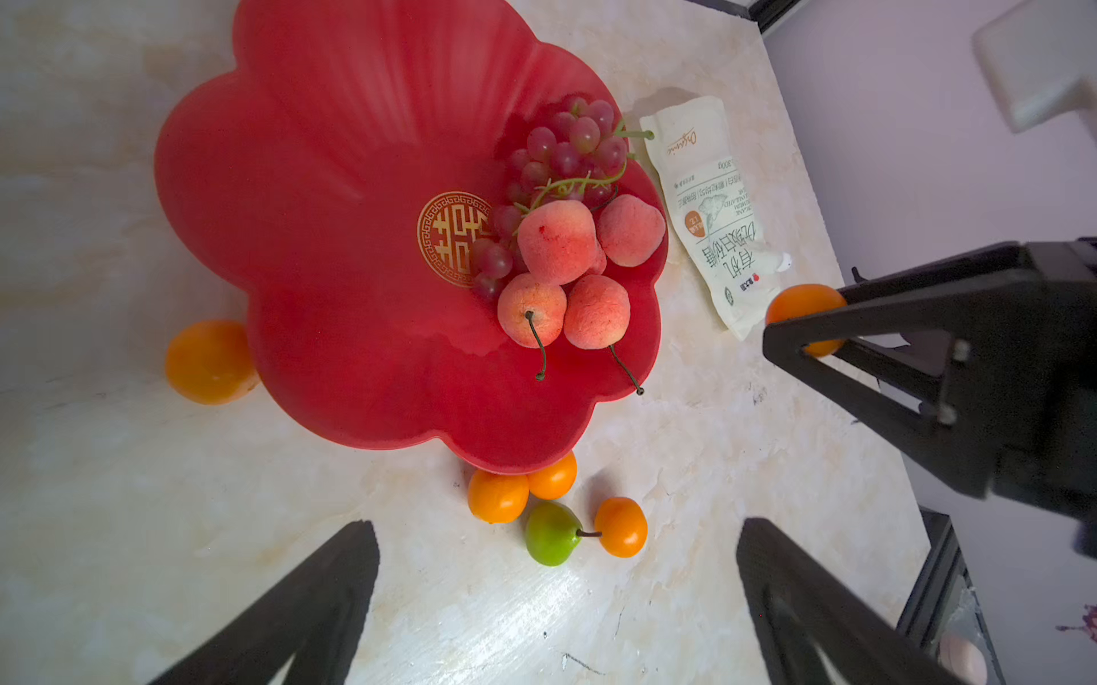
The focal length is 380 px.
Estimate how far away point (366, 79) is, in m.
0.204
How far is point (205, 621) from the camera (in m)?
0.156
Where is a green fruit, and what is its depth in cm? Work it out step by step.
Pixel: (554, 526)
Edges: (527, 522), (575, 546)
Span in pixels = sqrt((575 - 527)^2 + (546 - 522)^2) = 54 px
True span: about 3.0 cm
Distance = focal length * true span / span in pixels = 380 * 3.0 / 54 = 21.1 cm
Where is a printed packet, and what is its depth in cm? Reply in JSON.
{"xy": [717, 226], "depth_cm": 38.3}
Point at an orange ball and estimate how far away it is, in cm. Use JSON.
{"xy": [211, 374], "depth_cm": 15.0}
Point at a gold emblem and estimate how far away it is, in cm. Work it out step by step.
Pixel: (455, 215)
Edges: (436, 273), (469, 193)
Span in pixels = sqrt((469 - 436)^2 + (273 - 193)^2) = 87 px
True span: about 5.5 cm
Distance = focal length * true span / span in pixels = 380 * 5.5 / 87 = 24.0 cm
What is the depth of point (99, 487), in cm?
14.7
